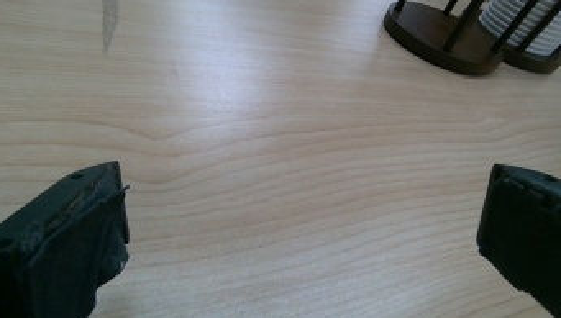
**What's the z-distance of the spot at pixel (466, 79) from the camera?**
29.5 cm

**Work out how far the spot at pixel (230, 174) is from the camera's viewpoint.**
15.5 cm

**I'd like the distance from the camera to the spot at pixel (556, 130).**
27.5 cm

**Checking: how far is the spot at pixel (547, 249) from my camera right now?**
7.2 cm

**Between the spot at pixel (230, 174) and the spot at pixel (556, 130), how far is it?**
26.0 cm

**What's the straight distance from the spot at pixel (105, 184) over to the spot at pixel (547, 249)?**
9.2 cm

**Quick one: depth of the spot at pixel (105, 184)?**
7.7 cm

